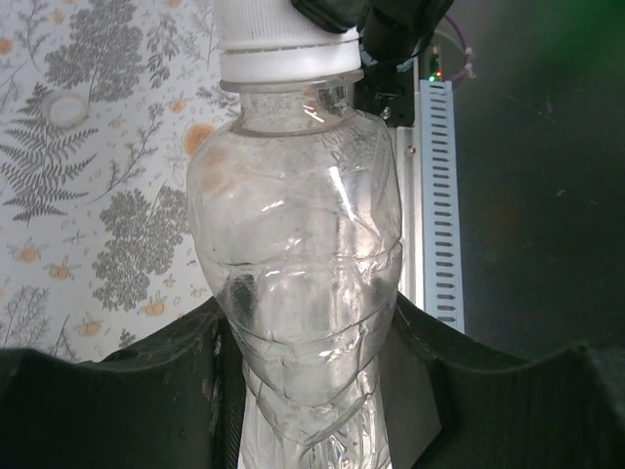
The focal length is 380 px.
> Can you tell if the aluminium rail seen at <414, 215> is closer to the camera than the spot at pixel <186, 385>?
No.
> Can you tell if the loose white cap seen at <66, 109> is closer to the camera than the spot at pixel <268, 193>?
No.
> Can you tell if the spot at pixel <278, 80> is closer to the camera than the spot at pixel <586, 56>?
Yes.
> Can you tell if the spot at pixel <369, 355> is closer to the camera than the spot at pixel <148, 244>?
Yes.
